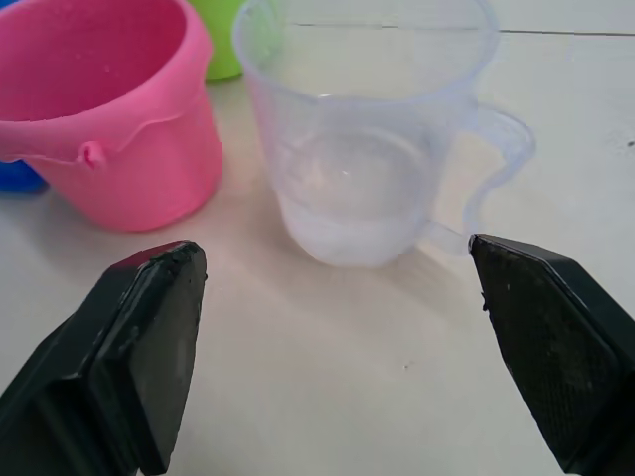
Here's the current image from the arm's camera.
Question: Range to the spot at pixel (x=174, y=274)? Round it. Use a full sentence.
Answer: In this image, the depth of the spot at pixel (x=174, y=274) is roughly 3 inches.

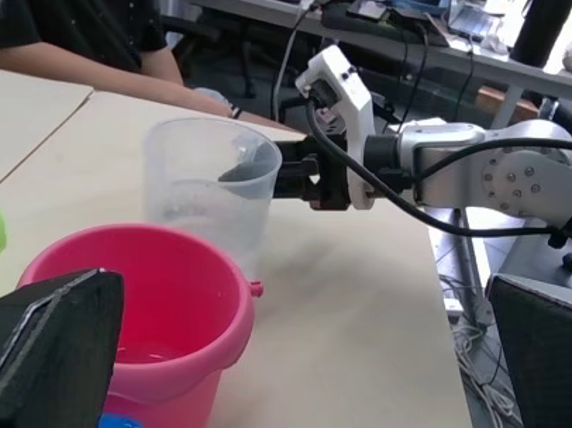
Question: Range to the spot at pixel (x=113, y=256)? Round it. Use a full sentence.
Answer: In this image, the depth of the spot at pixel (x=113, y=256) is roughly 12 inches.

